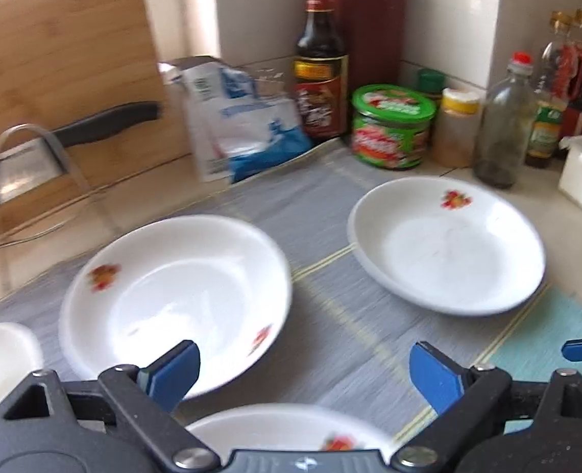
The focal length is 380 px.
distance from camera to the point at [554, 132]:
0.432 meters
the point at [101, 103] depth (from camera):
0.340 meters
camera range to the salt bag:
0.431 meters
